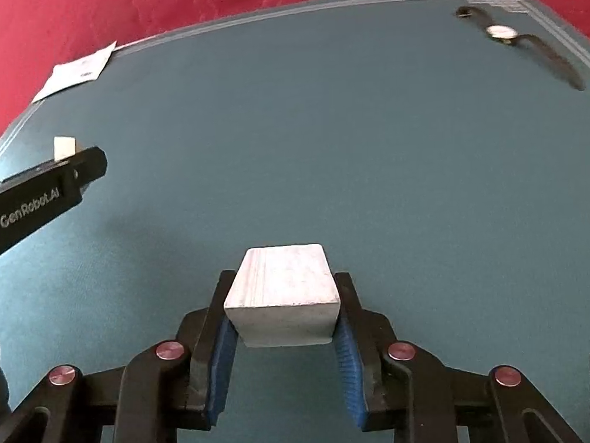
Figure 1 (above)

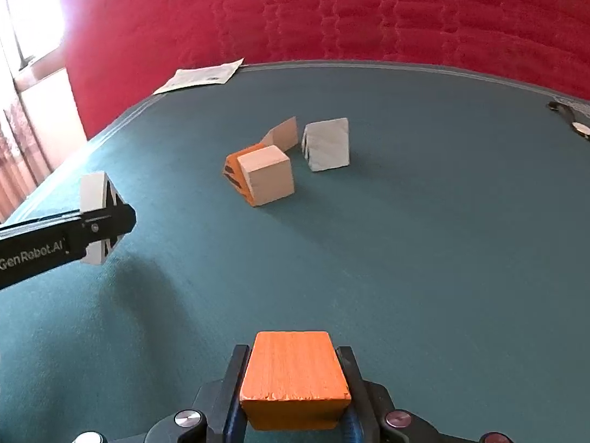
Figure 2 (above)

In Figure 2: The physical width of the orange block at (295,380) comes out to 0.029 m.
